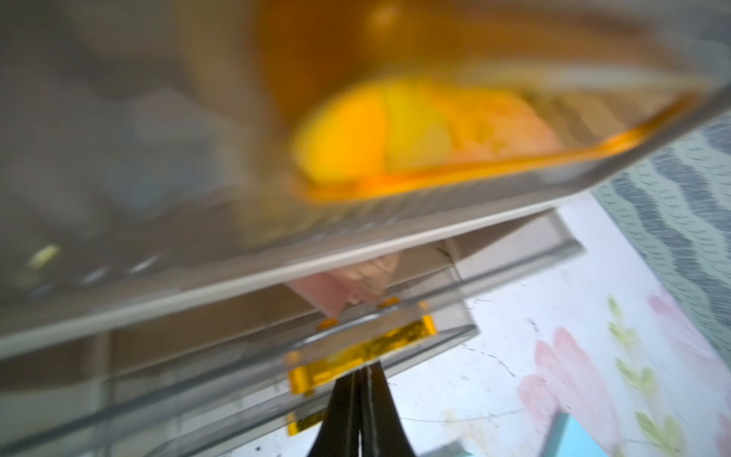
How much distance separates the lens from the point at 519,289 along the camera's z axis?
0.279 metres

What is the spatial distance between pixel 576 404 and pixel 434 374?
148 millimetres

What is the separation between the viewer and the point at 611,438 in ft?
0.774

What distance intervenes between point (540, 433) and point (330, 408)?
25.3cm

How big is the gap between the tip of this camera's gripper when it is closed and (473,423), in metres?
0.177

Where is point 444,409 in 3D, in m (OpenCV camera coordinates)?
(0.068, 0.141, 0.206)

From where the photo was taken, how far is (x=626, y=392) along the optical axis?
261 millimetres

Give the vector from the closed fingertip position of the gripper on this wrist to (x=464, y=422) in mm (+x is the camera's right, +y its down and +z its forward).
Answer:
(84, 100, 111)

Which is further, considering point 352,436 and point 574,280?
point 574,280

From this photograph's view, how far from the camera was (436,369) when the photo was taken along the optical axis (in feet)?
0.714

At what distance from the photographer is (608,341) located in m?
0.283

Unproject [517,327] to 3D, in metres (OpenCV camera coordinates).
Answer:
(0.158, 0.099, 0.258)

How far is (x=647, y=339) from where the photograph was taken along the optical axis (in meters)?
0.301

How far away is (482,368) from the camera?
229mm

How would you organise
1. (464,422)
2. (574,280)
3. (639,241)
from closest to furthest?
(464,422) → (574,280) → (639,241)

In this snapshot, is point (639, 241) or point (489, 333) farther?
point (639, 241)

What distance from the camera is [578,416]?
0.775 ft

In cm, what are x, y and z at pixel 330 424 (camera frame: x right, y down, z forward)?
(-0.8, 4.7, 6.4)

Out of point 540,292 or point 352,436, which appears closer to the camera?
point 352,436

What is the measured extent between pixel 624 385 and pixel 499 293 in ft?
0.505

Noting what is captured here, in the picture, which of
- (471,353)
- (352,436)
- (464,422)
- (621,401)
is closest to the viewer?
(352,436)

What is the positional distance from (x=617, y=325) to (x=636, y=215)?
0.757ft

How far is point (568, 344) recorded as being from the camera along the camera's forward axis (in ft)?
0.873

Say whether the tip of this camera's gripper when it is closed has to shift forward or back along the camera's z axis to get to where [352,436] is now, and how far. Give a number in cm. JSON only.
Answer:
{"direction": "back", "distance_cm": 3.1}

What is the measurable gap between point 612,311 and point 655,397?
0.269 ft

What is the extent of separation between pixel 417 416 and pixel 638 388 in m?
0.257
